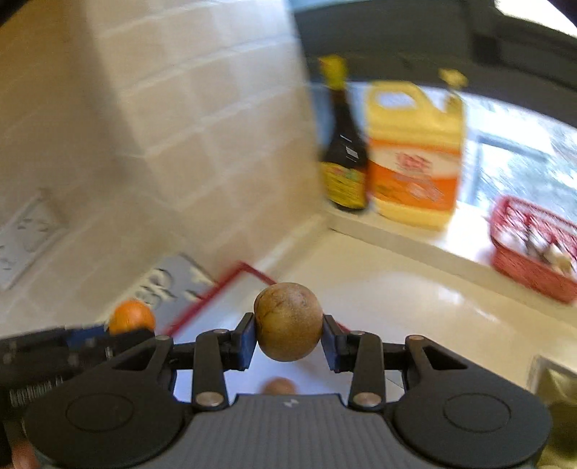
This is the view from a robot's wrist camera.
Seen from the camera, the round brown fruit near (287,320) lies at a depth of 5 inches.
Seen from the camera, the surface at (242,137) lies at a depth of 12 inches.
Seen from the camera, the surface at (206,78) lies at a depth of 9 inches.
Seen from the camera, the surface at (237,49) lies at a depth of 10 inches.
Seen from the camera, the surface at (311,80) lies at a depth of 13 inches.
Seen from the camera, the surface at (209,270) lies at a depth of 14 inches.
